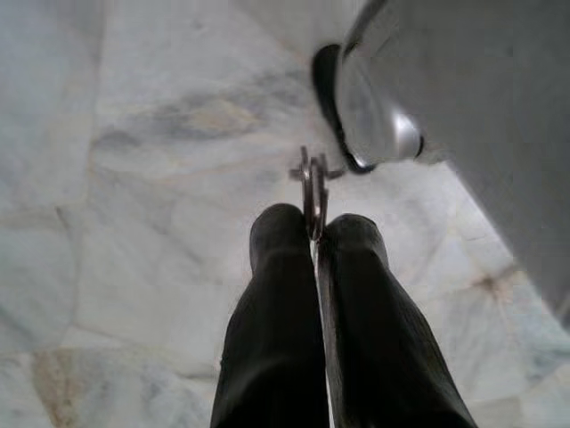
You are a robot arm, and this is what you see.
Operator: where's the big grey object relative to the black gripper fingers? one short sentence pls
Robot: It's above and to the right of the gripper fingers.
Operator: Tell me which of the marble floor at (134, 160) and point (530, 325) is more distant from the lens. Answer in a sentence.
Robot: Point (530, 325) is more distant.
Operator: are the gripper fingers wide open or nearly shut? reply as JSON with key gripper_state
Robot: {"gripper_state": "nearly shut"}
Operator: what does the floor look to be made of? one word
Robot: Marble
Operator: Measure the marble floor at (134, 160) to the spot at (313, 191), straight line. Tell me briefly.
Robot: roughly 58.5 centimetres
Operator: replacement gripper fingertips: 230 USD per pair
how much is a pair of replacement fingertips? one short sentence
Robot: A pair of replacement fingertips costs 230 USD.
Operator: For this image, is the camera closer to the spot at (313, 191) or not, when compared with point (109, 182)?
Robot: yes
